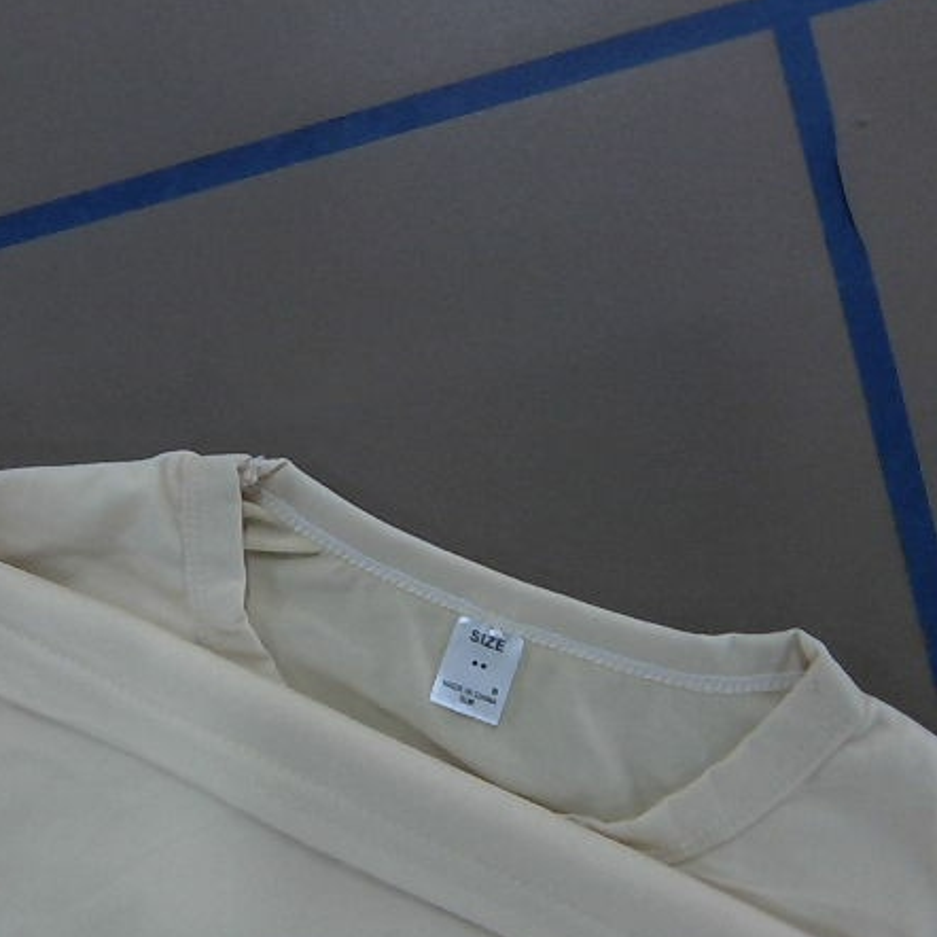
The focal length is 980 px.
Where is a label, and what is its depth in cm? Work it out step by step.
Position in the image: (478, 668)
Edges: (463, 712), (491, 626)
Size in the image = √((491 - 463)² + (712 - 626)²) = 90 px
True size ≈ 2.6 cm
Depth = focal length · true size / size in the image = 980 · 2.6 / 90 = 28.3 cm
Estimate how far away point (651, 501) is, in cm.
27.8
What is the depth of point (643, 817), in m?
0.276
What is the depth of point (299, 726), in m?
0.287
